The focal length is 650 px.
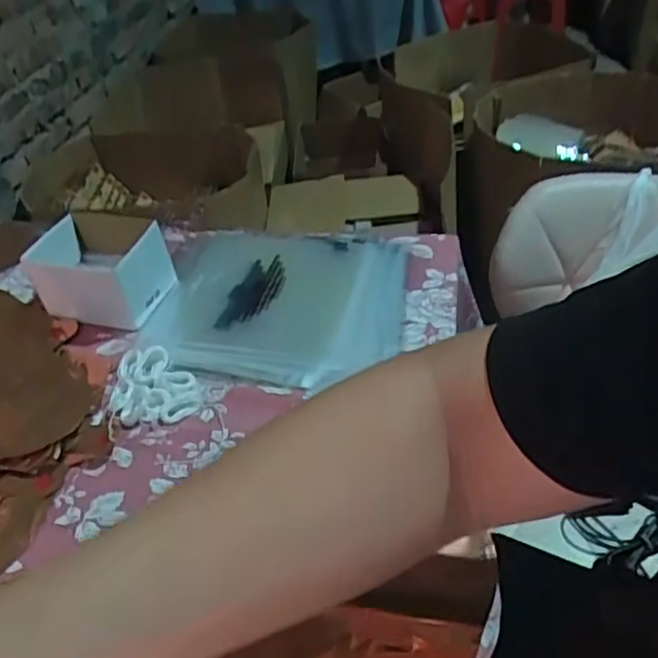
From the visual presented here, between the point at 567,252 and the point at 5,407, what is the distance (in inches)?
29.55

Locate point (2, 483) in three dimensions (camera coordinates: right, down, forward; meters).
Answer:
(-0.272, 0.128, 0.541)

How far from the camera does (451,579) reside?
0.435 m

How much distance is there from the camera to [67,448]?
0.569 meters

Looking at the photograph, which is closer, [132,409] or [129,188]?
[132,409]

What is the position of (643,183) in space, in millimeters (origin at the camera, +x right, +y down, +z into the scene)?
(434, -201, 897)

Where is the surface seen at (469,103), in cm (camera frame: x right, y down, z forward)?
(30.4, -48.6, 140.1)

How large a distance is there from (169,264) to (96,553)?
1.475 feet

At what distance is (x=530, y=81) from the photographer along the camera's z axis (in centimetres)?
147.5

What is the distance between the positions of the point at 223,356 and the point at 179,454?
0.356ft

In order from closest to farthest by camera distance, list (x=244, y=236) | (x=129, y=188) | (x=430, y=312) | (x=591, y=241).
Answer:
(x=430, y=312), (x=244, y=236), (x=591, y=241), (x=129, y=188)

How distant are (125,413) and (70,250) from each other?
0.246 m

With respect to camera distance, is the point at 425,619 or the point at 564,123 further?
the point at 564,123

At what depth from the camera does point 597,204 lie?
915 mm

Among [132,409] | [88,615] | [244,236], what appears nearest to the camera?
[88,615]

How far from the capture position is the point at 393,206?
1.797 m

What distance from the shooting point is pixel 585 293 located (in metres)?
0.329

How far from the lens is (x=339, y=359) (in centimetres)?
60.4

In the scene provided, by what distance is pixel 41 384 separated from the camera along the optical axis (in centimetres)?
64.1

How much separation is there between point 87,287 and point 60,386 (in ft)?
0.347

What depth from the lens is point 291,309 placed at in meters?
0.670

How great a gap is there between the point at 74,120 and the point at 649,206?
154.7cm

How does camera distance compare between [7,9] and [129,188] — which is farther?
[129,188]
